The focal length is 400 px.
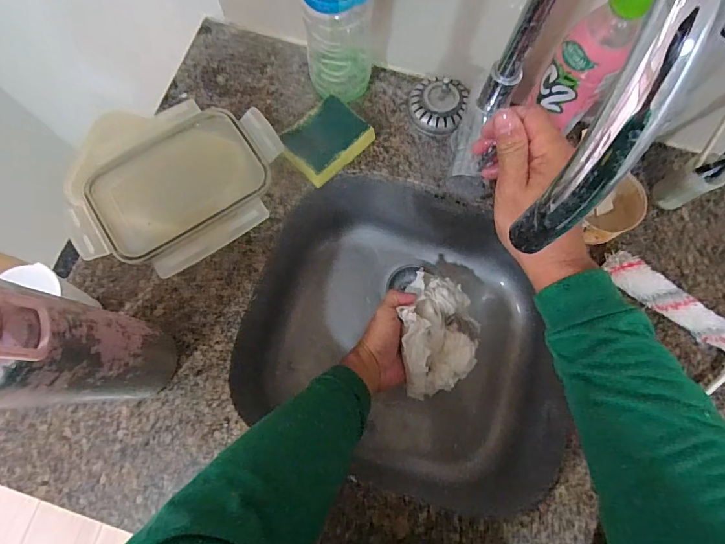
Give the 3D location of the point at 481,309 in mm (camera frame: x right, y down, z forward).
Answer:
(201, 64, 677)

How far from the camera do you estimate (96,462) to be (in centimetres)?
40.4

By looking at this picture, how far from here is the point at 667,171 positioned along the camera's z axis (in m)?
0.50

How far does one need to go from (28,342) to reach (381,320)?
35.0cm

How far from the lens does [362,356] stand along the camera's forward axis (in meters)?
0.48

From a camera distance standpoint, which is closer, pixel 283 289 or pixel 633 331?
pixel 633 331

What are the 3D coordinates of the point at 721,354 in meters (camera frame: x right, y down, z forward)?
(0.389, 0.089, 0.435)

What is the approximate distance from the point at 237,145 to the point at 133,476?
1.155ft

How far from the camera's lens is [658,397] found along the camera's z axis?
0.27 metres

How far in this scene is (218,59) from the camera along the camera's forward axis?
1.764 ft

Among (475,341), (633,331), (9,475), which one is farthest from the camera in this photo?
(475,341)

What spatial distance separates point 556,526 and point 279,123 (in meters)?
0.54

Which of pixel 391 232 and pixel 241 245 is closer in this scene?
pixel 241 245

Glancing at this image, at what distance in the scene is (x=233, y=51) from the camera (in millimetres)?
541

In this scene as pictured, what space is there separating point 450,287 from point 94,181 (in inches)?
17.62

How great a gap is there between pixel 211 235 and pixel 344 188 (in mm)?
284

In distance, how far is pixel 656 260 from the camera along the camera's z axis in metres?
0.47

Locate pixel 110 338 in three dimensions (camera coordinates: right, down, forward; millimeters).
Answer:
(-197, 52, 314)

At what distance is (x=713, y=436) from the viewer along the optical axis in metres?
0.25

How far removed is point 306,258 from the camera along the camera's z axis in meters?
0.64

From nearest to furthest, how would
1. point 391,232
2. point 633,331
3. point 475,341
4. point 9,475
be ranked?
point 633,331
point 9,475
point 475,341
point 391,232

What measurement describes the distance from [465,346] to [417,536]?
229 mm

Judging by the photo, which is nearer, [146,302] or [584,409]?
[584,409]
